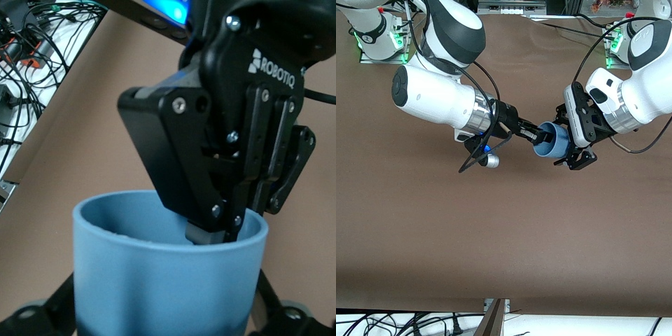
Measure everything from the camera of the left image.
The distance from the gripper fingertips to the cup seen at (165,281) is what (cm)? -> 7.3
